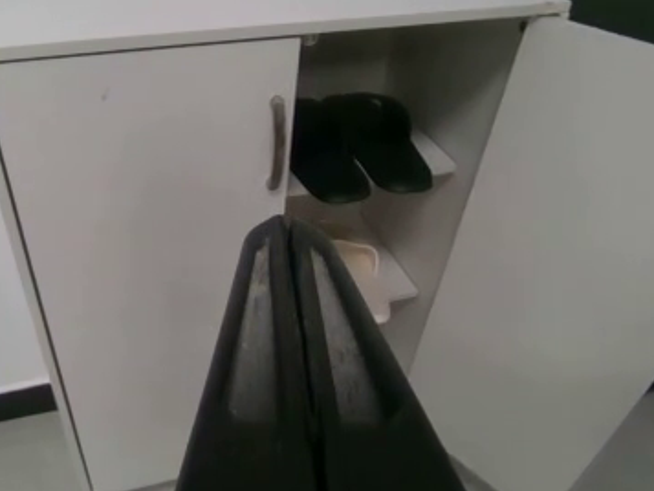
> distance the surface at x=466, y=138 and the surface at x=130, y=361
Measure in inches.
Roughly 17.1 inches in a straight line.
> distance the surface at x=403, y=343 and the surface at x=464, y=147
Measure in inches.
Roughly 12.5 inches in a straight line.
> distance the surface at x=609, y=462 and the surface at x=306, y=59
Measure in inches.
Roughly 34.0 inches in a straight line.
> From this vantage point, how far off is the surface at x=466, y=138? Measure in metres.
About 0.691 metres.
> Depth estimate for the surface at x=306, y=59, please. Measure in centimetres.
I'd say 77.8 centimetres.
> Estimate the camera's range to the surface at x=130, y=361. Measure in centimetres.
The camera is 60.1 centimetres from the surface at x=130, y=361.
